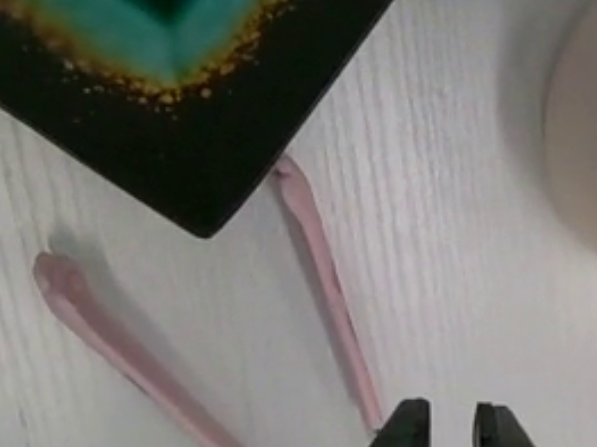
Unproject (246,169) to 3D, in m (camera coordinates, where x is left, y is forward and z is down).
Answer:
(0.013, 0.252, -0.015)

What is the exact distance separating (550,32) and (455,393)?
0.415ft

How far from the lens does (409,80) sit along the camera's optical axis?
278 mm

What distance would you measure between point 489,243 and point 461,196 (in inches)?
0.77

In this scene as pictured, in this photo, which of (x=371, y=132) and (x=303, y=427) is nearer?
(x=371, y=132)

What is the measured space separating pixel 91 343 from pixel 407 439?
18.0cm

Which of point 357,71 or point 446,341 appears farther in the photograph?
point 446,341

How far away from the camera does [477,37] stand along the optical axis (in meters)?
0.277

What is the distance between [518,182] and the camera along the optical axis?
0.951ft

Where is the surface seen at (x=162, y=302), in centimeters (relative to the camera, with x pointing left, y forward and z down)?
(4.1, 28.5, 2.5)

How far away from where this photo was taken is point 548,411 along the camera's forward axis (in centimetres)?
31.3

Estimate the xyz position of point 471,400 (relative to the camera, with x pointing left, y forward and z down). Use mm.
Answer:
(-61, 307, 63)

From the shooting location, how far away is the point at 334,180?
283 millimetres

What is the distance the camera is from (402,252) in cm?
29.1

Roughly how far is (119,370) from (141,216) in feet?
0.164

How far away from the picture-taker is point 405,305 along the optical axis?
0.296m

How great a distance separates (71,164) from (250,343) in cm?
7.6

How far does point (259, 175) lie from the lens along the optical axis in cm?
25.2

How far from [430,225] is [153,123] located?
93 millimetres

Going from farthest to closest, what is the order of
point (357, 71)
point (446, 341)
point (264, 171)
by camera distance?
point (446, 341), point (357, 71), point (264, 171)

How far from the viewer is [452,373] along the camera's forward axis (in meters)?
0.304

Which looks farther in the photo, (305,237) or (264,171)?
(305,237)

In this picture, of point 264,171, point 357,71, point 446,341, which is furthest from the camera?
point 446,341
